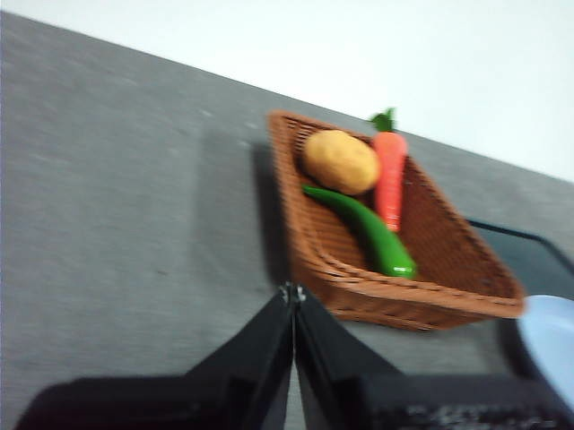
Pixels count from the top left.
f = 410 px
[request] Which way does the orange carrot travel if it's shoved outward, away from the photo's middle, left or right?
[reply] right
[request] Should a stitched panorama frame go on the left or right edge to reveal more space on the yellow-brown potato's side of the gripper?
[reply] right
